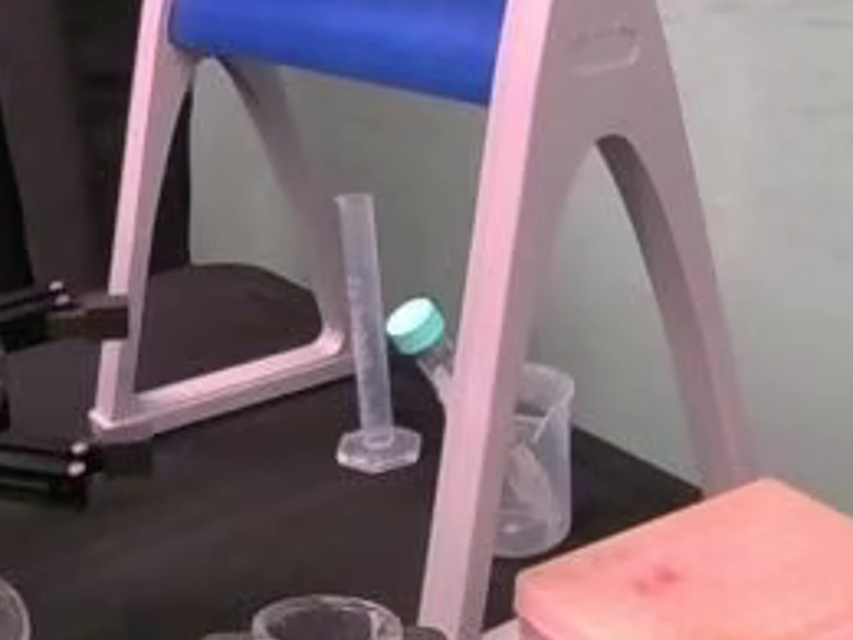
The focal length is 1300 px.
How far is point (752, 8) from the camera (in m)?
0.815
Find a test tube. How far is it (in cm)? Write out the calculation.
Position in the image: (375, 444)
Endpoints: (376, 230), (379, 470)
Apparent size = √((379 - 376)² + (470 - 230)²) = 240 px
Actual size ≈ 11.7 cm
Depth = focal length × actual size / apparent size = 1300 × 11.7 / 240 = 63.4 cm
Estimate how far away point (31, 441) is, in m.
0.458
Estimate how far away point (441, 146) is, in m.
1.142
